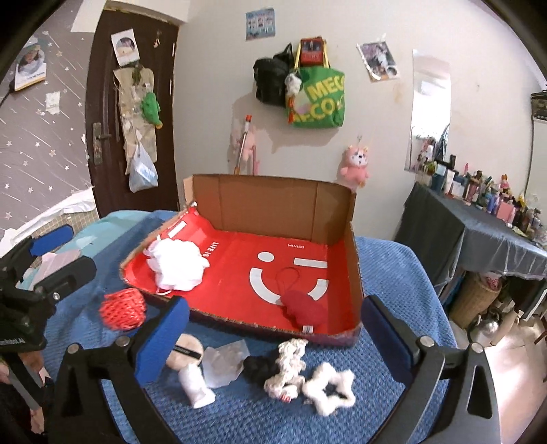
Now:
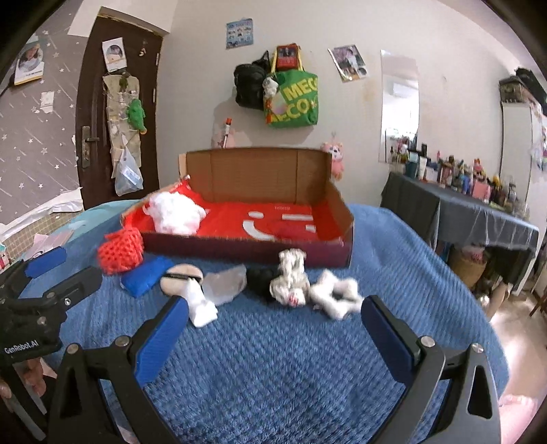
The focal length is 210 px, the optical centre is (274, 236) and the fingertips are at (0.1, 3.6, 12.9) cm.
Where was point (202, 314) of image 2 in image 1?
[201, 401]
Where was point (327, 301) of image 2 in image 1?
[318, 399]
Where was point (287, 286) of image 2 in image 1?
[281, 385]
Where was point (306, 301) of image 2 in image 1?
[298, 394]
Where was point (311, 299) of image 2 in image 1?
[304, 394]
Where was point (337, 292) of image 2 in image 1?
[331, 386]
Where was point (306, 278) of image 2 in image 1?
[303, 369]
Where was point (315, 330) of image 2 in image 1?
[301, 423]
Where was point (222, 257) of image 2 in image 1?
[224, 325]
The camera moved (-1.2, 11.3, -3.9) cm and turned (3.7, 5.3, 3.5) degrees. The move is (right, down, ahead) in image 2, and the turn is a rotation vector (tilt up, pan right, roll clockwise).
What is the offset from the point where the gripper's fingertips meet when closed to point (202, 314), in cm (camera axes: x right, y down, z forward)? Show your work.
Same point in image 1: (201, 401)
Lens distortion: too large to triangulate
Estimated depth: about 17.8 cm
Right of the camera: about -6.6 cm
Down from the camera: about 7.2 cm
From the fingertips = (right, down, depth) - fingertips = (-6.6, 7.2, 17.8) - (0.1, 3.6, 12.9) = (-6.7, 3.6, 4.9) cm
Would the fingertips close on that exact spot? no
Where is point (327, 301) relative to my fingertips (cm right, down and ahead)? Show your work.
Same point in image 1: (318, 399)
Lens distortion: too large to triangulate
Estimated depth: about 19.8 cm
Right of the camera: about 5.3 cm
Down from the camera: about 6.4 cm
From the fingertips = (right, down, depth) - fingertips = (5.3, 6.4, 19.8) - (0.1, 3.6, 12.9) = (5.2, 2.8, 6.9) cm
Would the fingertips close on that exact spot? no
